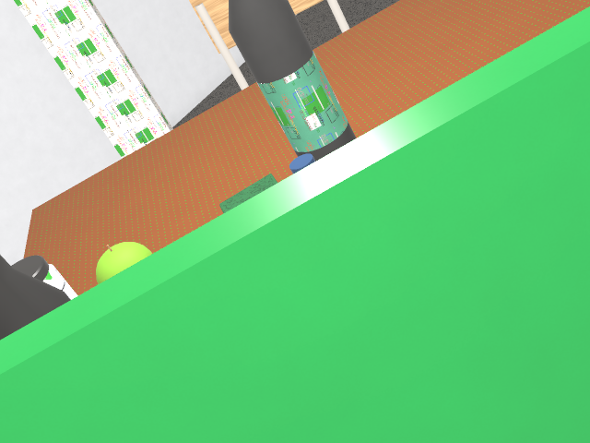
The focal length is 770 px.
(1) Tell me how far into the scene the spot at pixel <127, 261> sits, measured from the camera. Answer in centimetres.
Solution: 101.7 cm.
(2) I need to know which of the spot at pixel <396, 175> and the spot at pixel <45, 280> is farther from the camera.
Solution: The spot at pixel <45, 280>.
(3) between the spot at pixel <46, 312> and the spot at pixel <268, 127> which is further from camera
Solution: The spot at pixel <268, 127>.
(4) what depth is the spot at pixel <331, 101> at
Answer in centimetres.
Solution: 106.6 cm.
